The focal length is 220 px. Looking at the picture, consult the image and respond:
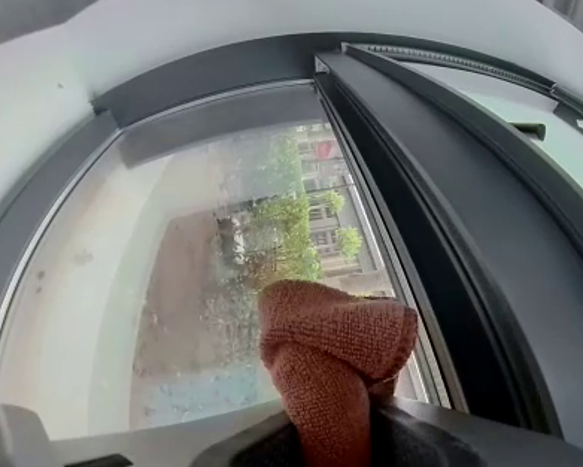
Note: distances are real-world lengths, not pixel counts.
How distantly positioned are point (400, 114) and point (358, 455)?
0.782 feet

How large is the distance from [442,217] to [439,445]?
0.332 feet

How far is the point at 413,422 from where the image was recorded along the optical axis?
49 millimetres

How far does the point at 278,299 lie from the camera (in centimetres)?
9.4

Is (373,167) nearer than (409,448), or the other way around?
(409,448)

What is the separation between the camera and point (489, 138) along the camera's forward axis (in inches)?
4.89

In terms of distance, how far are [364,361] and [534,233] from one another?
0.108m

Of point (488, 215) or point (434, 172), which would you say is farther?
point (434, 172)

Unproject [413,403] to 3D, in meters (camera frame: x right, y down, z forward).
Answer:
(0.045, 0.065, 0.062)

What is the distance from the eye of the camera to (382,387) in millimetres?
71

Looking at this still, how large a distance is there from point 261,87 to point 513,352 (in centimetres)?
69.7

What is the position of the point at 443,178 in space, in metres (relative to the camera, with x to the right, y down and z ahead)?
(0.085, -0.036, 0.112)

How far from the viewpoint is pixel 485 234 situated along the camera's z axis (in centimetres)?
8.1

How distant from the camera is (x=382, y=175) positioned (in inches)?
7.09

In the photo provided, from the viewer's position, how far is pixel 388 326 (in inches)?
2.86

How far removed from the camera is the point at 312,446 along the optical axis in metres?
0.059

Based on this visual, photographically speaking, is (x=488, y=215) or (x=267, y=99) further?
(x=267, y=99)
